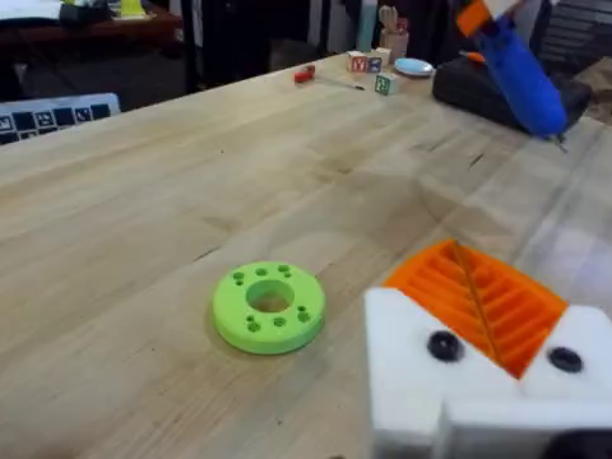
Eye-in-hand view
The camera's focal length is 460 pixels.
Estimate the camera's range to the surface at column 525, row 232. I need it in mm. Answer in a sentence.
The depth of the surface at column 525, row 232 is 508 mm.
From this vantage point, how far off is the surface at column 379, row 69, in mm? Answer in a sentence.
From the viewpoint of this photo, the surface at column 379, row 69 is 921 mm away.
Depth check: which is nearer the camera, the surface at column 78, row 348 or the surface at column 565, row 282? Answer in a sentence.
Between the surface at column 78, row 348 and the surface at column 565, row 282, the one more in the foreground is the surface at column 78, row 348.
